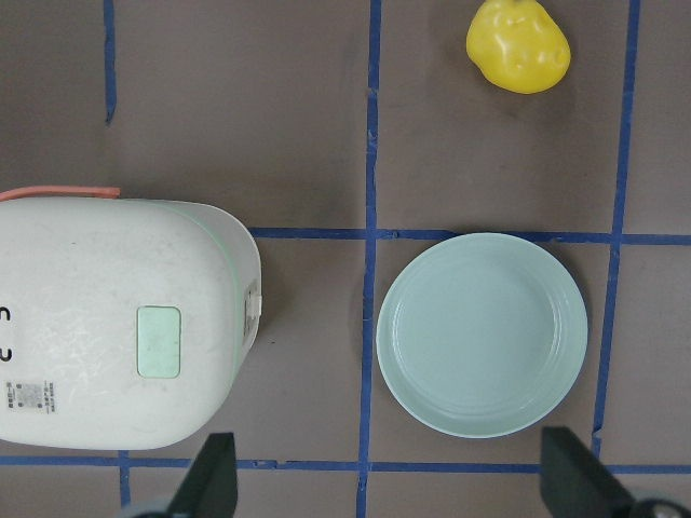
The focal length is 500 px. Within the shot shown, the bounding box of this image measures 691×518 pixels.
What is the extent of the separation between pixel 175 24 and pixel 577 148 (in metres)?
0.393

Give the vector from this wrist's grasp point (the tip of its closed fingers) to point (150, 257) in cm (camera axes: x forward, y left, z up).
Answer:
(13.9, 13.1, 5.9)

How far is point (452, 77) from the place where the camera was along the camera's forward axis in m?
0.465

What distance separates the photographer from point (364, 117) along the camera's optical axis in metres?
0.469

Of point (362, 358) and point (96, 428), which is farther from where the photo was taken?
point (362, 358)

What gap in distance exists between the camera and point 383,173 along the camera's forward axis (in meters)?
0.477

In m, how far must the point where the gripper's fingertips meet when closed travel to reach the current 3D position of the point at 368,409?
0.361

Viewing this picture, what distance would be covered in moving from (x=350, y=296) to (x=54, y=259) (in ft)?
0.871

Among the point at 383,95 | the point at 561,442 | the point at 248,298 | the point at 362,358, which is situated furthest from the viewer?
the point at 362,358

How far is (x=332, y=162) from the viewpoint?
475 millimetres

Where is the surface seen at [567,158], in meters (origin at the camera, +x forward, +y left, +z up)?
(0.475, -0.205, 0.093)

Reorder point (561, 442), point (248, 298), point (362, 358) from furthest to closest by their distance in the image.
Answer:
point (362, 358) > point (248, 298) > point (561, 442)

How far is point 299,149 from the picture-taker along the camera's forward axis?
473mm

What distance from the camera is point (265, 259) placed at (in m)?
0.487

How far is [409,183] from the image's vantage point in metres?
0.478

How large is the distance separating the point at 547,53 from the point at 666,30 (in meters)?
0.141

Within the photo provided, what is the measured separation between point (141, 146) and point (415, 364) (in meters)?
0.335

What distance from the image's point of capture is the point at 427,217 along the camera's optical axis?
483mm

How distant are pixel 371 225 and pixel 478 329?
147 millimetres

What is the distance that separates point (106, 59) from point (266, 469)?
43.0cm

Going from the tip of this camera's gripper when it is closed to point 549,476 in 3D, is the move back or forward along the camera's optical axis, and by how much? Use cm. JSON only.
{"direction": "back", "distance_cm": 1.8}

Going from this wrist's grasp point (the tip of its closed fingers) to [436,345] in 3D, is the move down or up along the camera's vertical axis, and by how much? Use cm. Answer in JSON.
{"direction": "down", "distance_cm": 2.8}

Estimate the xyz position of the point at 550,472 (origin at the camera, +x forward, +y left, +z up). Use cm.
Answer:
(14.1, -5.6, -6.1)

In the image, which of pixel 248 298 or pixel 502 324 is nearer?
pixel 248 298

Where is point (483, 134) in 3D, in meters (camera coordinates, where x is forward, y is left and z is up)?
(0.472, -0.124, 0.115)

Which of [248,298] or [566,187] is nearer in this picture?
[248,298]

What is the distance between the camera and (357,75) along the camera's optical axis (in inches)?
18.28
